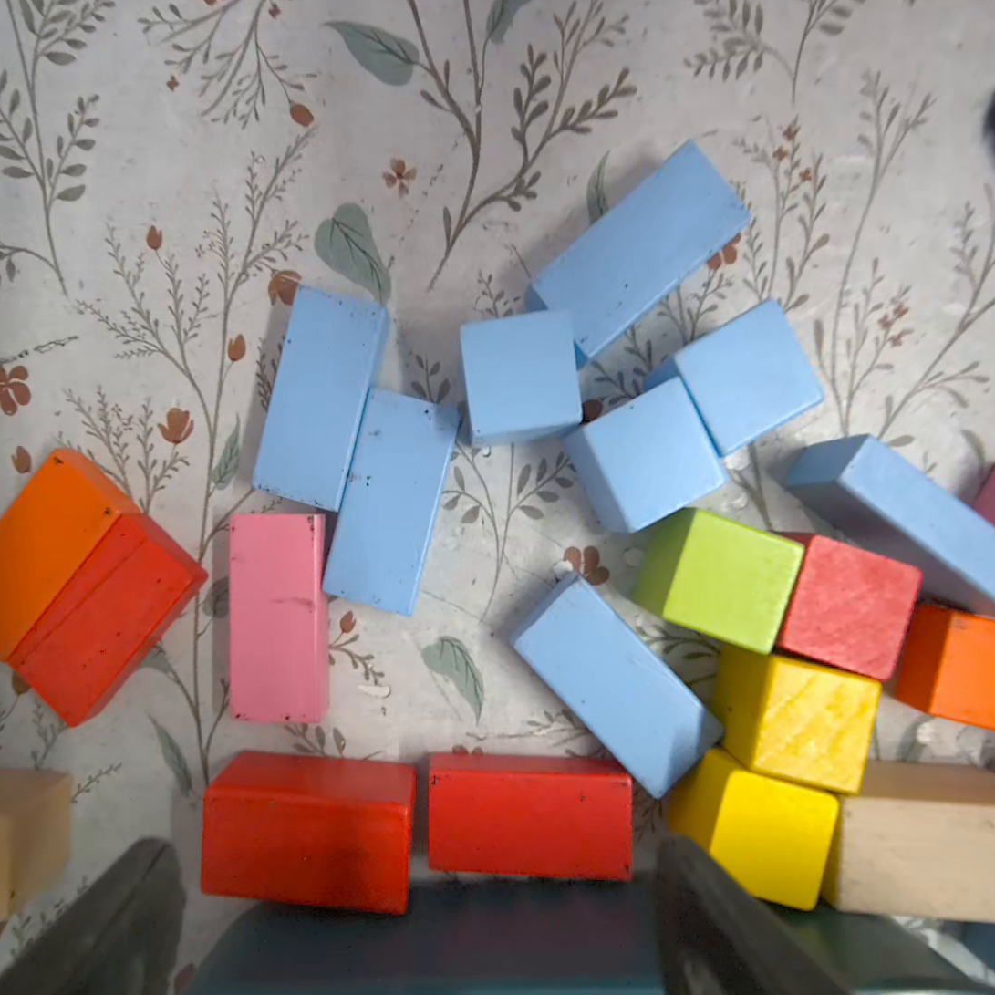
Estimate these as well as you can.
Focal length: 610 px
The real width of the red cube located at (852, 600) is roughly 30 millimetres.
